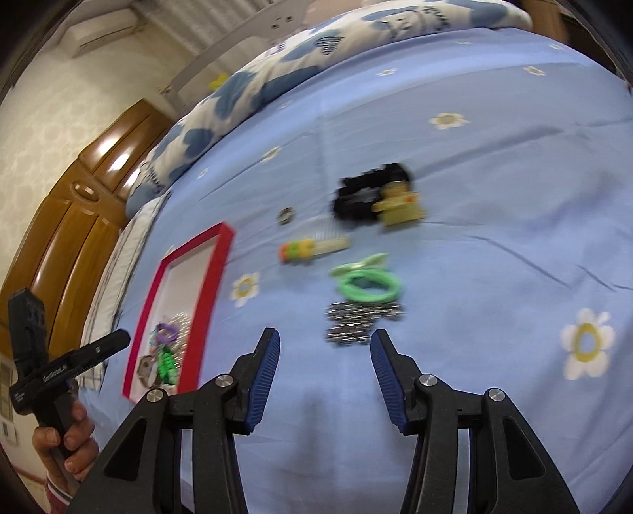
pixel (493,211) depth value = 16.4 cm.
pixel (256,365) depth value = 8.8 cm.
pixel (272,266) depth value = 27.2 cm.
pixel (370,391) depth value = 15.0 cm.
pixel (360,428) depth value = 13.7 cm.
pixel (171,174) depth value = 80.7 cm.
